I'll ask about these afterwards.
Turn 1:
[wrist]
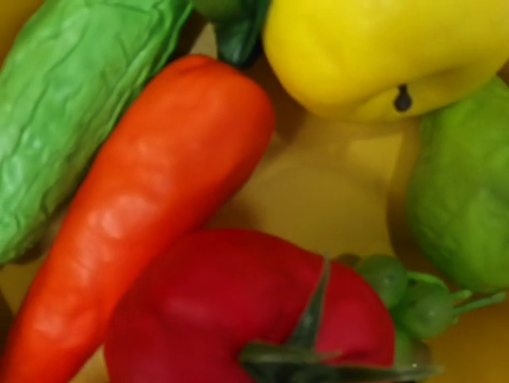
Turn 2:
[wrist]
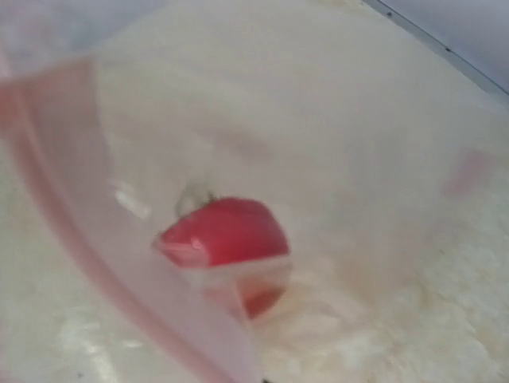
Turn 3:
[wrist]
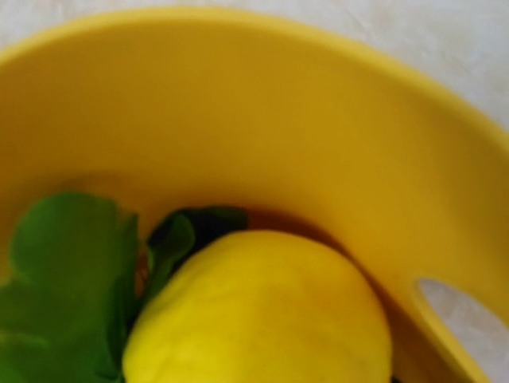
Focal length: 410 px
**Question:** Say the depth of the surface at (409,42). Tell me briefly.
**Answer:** It's roughly 16.0 centimetres from the lens.

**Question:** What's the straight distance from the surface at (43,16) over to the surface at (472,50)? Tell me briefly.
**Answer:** Roughly 20.7 centimetres in a straight line.

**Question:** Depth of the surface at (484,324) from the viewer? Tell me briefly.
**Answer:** It's roughly 13.7 centimetres from the lens.

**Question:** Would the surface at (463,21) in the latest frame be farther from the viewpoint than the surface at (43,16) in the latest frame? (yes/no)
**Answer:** no

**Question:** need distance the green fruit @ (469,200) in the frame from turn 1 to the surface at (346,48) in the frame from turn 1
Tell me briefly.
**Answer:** 5.9 centimetres

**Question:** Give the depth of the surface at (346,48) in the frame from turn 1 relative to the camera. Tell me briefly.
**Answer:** About 9.2 centimetres from the camera.

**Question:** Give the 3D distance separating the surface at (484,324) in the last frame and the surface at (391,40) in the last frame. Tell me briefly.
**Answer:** roughly 12.0 centimetres

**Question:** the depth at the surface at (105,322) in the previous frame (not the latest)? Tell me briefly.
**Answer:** The camera is 40.8 centimetres from the surface at (105,322) in the previous frame (not the latest).

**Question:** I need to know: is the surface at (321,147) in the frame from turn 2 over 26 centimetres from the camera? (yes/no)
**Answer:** yes

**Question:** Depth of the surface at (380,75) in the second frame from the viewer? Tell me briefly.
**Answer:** Roughly 48.3 centimetres from the viewpoint.

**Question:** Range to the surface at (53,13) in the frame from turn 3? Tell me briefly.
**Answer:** 18.7 centimetres, roughly.

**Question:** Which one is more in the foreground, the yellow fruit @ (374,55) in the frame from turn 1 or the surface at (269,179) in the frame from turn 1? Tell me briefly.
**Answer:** It's the yellow fruit @ (374,55) in the frame from turn 1.

